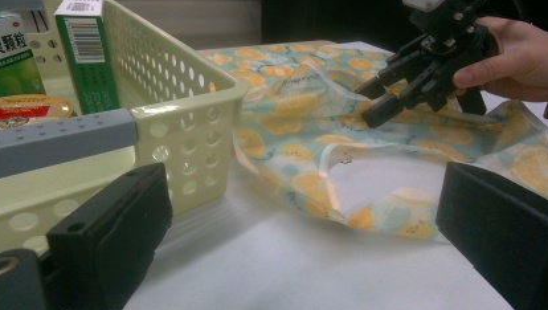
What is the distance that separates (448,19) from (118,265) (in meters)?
0.314

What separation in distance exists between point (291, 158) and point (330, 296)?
11.9 cm

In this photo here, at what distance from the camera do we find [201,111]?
5.71 inches

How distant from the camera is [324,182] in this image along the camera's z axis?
228 mm

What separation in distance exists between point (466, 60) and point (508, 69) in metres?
0.037

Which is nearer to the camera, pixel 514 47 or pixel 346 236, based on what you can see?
pixel 346 236

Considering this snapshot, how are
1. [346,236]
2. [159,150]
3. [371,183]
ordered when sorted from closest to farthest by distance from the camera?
[159,150], [346,236], [371,183]

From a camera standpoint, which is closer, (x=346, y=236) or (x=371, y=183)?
(x=346, y=236)

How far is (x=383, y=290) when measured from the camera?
164 mm

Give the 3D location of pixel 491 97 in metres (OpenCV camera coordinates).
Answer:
(0.332, -0.088, 0.434)

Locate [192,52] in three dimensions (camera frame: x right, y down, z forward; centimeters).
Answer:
(-5.7, -7.2, 20.1)

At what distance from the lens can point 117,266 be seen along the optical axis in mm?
61

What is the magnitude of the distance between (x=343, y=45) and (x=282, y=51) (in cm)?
18.1

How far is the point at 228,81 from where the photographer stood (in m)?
0.169

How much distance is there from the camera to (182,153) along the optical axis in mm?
156

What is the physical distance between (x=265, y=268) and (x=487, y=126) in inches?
12.37

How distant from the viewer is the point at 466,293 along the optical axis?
0.169 m

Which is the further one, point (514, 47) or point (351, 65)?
point (351, 65)

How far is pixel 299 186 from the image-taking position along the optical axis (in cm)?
22.0

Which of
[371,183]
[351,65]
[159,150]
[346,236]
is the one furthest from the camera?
[351,65]

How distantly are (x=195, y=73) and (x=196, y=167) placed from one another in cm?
7.0

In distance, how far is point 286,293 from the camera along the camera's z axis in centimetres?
15.6

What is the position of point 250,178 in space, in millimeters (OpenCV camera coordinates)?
(-18, 18, 229)
